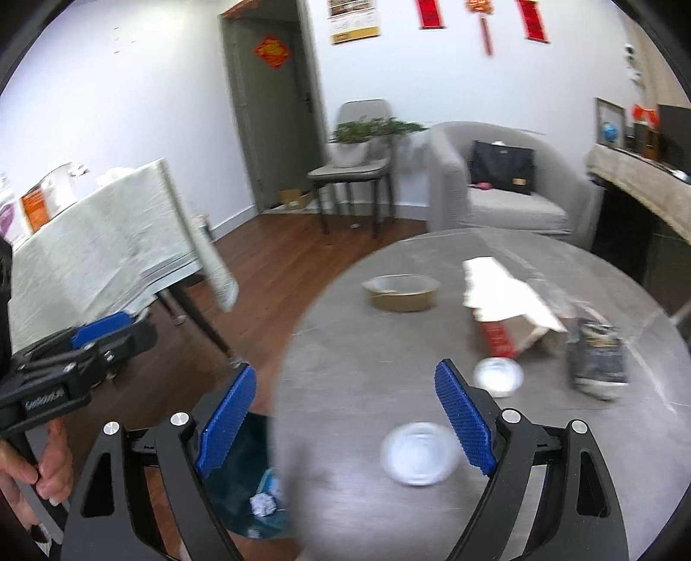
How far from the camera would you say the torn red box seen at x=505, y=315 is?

about 14.8 cm

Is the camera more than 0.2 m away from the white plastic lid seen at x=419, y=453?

no

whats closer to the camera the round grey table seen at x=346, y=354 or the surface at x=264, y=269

the round grey table seen at x=346, y=354

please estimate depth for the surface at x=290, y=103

about 206.9 cm

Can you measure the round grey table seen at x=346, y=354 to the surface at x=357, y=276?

about 11.2 cm

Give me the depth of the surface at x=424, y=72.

about 108.7 cm

